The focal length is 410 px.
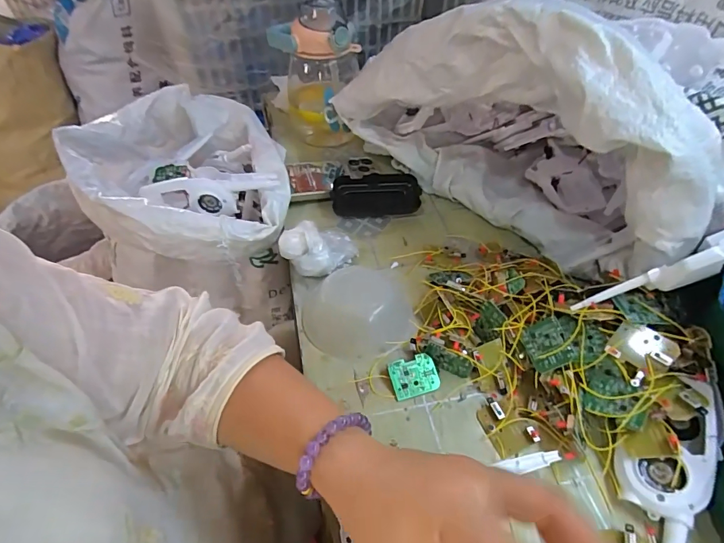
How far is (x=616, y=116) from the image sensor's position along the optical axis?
0.936ft

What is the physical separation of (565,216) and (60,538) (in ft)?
1.637

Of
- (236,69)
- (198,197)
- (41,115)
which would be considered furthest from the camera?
(41,115)

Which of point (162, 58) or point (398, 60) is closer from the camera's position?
point (398, 60)

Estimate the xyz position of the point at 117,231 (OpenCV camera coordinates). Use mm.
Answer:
(-297, -49, 494)

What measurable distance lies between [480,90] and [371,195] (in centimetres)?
18.5

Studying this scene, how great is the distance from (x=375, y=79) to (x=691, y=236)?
335 millimetres

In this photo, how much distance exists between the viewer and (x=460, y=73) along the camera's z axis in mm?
377

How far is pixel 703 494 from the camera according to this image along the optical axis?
0.920ft

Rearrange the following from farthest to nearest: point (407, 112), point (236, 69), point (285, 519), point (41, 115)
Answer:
point (41, 115) → point (236, 69) → point (407, 112) → point (285, 519)

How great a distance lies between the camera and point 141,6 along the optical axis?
1.034 meters

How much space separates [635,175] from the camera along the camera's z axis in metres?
0.303

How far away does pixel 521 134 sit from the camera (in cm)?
56.8

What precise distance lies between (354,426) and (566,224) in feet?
1.133

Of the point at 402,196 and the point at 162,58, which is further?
the point at 162,58

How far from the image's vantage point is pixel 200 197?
48.7 centimetres

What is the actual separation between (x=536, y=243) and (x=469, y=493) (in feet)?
1.121

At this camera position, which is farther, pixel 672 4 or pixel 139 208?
pixel 139 208

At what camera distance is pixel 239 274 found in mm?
499

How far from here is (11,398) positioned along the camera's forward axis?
20.9 centimetres

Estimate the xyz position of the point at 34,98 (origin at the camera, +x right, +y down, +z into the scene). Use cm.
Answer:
(-93.0, -49.1, 115.8)

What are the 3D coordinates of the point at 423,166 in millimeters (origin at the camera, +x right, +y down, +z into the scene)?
(82, -139, 546)

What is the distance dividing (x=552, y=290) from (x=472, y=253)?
0.117 metres
